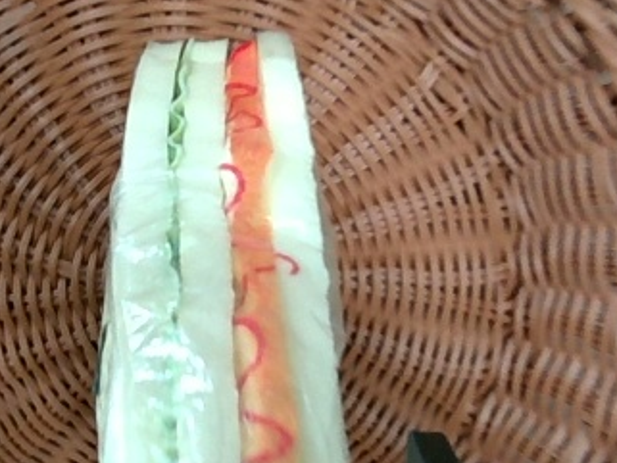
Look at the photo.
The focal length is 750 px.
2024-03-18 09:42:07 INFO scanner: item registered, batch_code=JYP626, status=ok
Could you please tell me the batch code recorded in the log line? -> JYP626
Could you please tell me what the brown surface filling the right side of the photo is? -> Woven wicker
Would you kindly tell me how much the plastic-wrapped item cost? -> I'm sorry, but the photo doesn't show its price, so I can't tell.
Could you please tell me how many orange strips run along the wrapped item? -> There is one orange strip.
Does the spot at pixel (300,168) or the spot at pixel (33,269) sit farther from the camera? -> The spot at pixel (33,269).
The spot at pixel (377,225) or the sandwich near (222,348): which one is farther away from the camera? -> The spot at pixel (377,225).
